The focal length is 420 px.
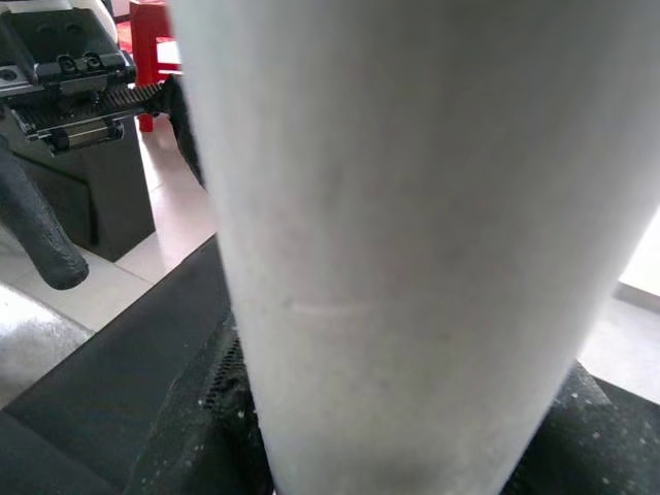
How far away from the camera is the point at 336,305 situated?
0.163ft

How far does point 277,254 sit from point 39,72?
16.7 cm

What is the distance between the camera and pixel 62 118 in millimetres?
173

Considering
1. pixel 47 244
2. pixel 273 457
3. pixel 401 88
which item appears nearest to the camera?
pixel 401 88

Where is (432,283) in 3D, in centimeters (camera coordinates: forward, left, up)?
(4.6, -1.1, -0.4)

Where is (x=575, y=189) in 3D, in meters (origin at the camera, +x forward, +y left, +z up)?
(0.042, -0.025, 0.006)

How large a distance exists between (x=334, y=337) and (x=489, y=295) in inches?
0.75

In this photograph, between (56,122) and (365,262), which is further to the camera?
(56,122)

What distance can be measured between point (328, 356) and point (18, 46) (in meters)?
0.183

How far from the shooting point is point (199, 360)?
6.9cm

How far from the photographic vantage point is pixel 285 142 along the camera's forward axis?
43 mm

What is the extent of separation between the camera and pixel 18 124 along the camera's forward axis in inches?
6.50

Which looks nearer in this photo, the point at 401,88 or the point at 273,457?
the point at 401,88

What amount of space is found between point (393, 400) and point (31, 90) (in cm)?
18.2

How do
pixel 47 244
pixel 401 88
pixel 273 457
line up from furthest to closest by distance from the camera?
pixel 47 244 > pixel 273 457 > pixel 401 88

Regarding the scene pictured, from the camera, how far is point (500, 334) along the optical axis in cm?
5.0

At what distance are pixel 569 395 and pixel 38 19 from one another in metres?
0.213

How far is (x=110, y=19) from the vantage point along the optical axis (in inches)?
7.17

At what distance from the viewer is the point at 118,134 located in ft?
0.638

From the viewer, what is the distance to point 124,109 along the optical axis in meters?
0.191

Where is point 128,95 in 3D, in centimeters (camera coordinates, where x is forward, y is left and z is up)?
(19.1, 9.5, 6.9)

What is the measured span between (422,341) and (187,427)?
0.035 metres
